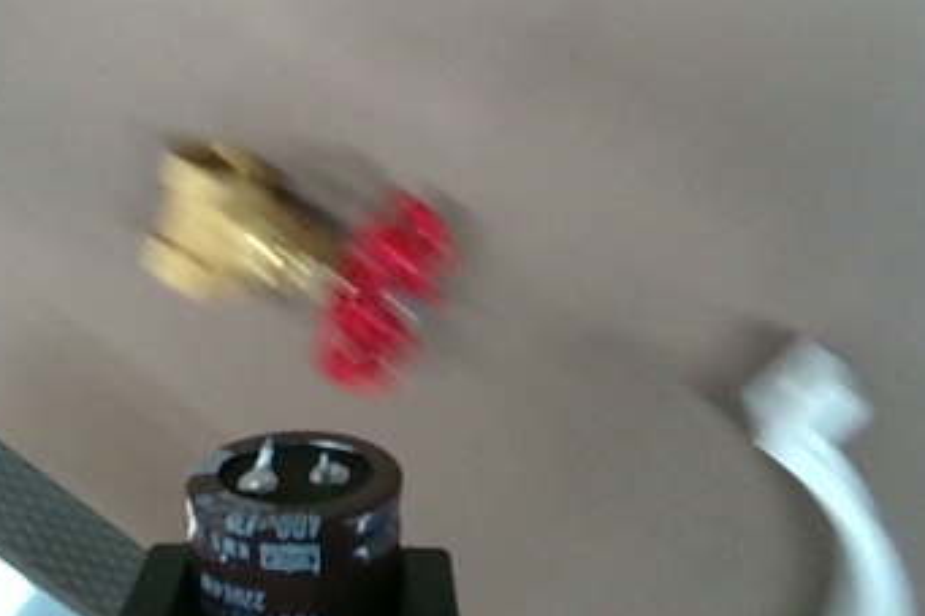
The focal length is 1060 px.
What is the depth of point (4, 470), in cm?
32.3
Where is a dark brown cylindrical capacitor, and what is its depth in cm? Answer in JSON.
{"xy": [294, 511], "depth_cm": 13.3}
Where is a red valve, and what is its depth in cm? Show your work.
Location: (397, 253)
Edges: (350, 386), (417, 200)
Apparent span = √((417 - 350)² + (386 - 200)²) = 198 px
True span ≈ 4.8 cm
Depth = focal length · true span / apparent span = 1060 · 4.8 / 198 = 25.7 cm
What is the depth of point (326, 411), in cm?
30.9
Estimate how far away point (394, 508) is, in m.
0.14
